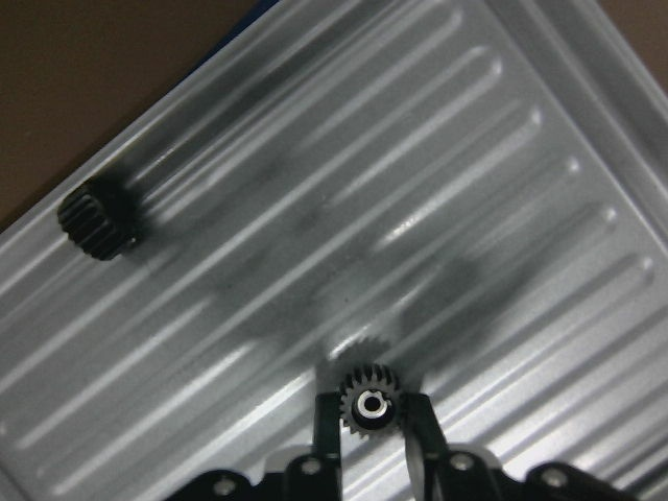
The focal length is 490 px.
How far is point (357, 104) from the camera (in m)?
0.154
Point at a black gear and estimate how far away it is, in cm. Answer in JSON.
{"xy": [370, 390], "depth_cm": 14.9}
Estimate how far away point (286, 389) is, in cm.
16.0
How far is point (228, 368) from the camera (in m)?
0.161
